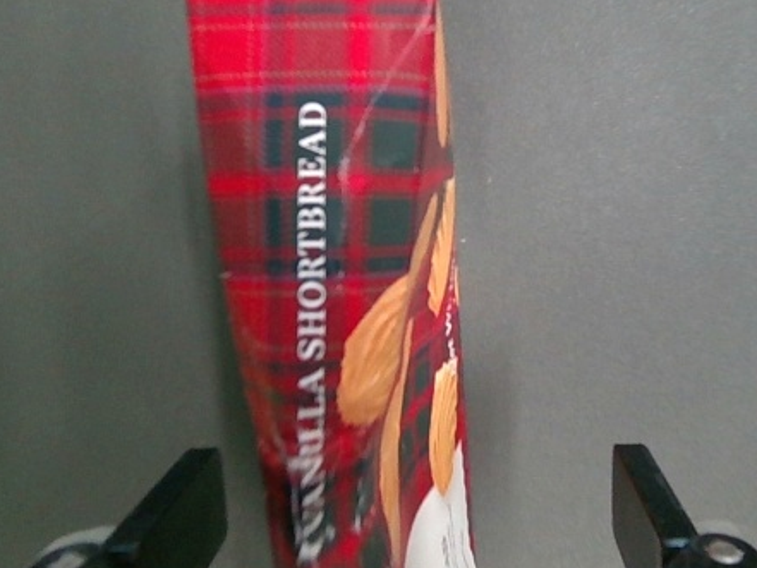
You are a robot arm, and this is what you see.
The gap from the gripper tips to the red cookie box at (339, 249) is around 0.077 meters.
